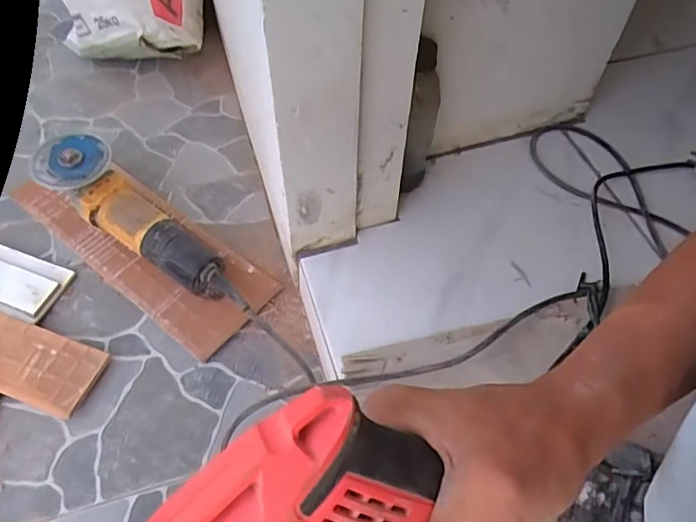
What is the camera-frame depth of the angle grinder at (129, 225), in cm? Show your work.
Opposite edges: (41, 146), (255, 313)
True size parallel to the image plane ≈ 33.9 cm
Size in the image = √((255 − 41)² + (313 − 146)²) = 271 px
Focal length ≈ 550 px
Distance = focal length × true size / size in the image = 550 × 33.9 / 271 = 68.8 cm
